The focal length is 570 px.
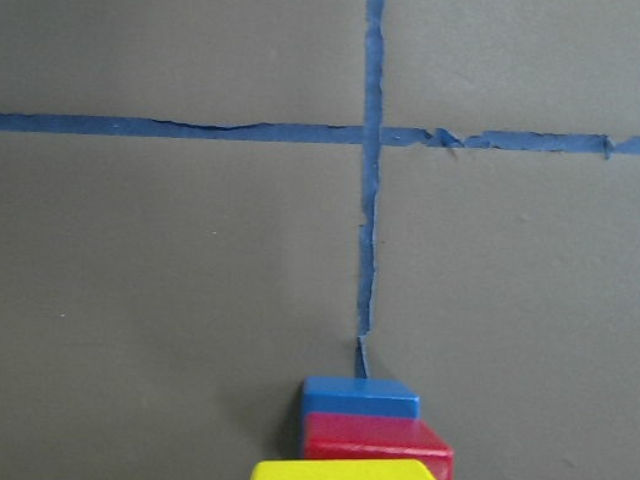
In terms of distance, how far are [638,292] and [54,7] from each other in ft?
1.122

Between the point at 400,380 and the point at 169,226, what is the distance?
143mm

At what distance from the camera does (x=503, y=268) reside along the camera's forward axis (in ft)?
0.976

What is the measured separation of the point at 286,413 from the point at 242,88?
17.1cm

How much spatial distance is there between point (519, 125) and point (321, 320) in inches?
5.78

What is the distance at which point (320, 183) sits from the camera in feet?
0.979

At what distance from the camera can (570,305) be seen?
0.297 metres

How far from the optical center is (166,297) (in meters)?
0.289

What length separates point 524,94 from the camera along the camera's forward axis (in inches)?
12.12

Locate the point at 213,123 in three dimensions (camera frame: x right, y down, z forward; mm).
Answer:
(-56, -61, 299)

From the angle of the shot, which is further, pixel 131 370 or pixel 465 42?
pixel 465 42

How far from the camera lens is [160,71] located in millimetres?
302

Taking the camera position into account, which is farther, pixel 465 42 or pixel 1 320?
pixel 465 42

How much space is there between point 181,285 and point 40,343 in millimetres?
77

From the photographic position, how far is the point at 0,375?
11.09 inches

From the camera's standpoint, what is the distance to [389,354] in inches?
11.43

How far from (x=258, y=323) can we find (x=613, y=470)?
0.644 feet

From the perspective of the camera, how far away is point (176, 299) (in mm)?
289

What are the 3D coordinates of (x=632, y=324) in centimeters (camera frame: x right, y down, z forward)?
(16.2, 4.4, 29.7)

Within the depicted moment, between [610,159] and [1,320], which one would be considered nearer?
[1,320]

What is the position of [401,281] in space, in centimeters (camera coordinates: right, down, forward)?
(4.2, 2.2, 29.5)
